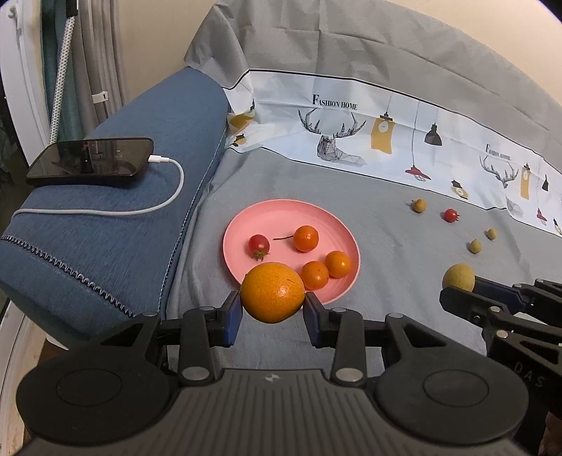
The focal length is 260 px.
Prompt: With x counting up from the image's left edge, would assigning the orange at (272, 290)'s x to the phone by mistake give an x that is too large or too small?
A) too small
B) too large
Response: B) too large

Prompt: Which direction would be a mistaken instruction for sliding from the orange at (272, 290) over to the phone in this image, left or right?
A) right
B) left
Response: A) right

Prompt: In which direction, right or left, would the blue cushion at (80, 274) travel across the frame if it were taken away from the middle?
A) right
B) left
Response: B) left

